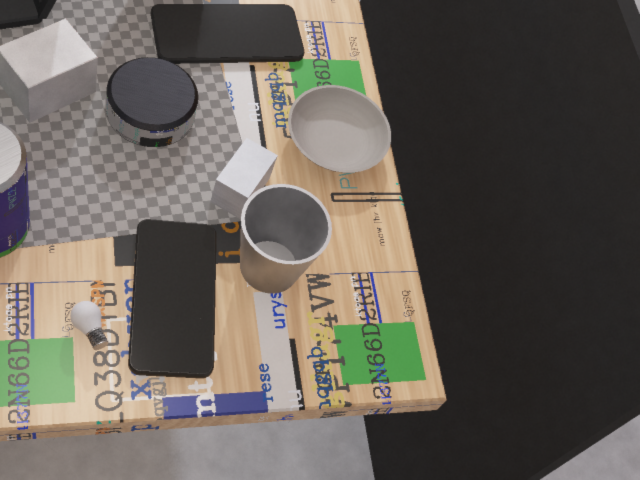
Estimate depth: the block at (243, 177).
87.6 cm
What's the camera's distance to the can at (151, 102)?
89.7 cm
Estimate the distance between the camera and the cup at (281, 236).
88.4 cm
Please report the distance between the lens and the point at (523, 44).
114.0 cm
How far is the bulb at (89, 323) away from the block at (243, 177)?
19.1 cm
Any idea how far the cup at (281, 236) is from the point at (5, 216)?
24.3 cm
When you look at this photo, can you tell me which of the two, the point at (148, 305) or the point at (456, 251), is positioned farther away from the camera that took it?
The point at (456, 251)
